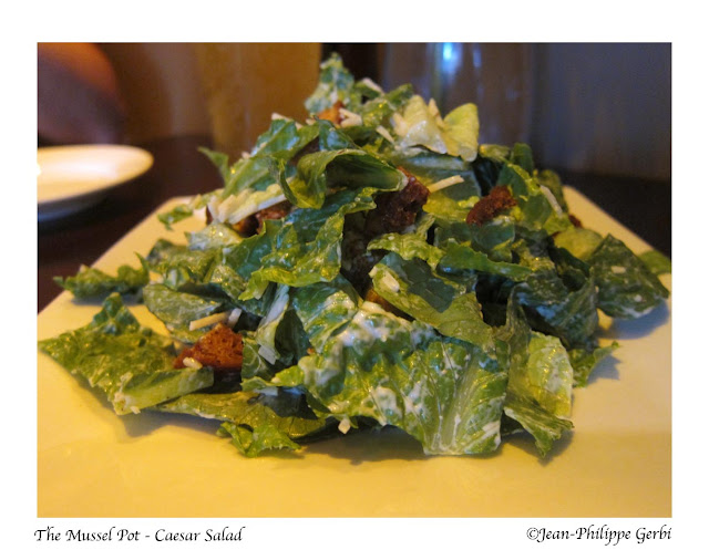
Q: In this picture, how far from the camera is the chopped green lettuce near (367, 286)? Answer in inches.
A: About 10.6in from the camera.
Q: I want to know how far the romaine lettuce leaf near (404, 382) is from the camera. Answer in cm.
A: Depth: 25.1cm.
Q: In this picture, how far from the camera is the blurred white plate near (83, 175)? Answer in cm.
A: Roughly 48.2cm from the viewpoint.
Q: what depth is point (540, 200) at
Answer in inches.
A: It's about 11.3in away.
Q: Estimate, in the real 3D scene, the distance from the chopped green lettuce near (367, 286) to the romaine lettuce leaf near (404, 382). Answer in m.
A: Estimated: 0.037m.
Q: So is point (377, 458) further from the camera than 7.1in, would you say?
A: Yes.
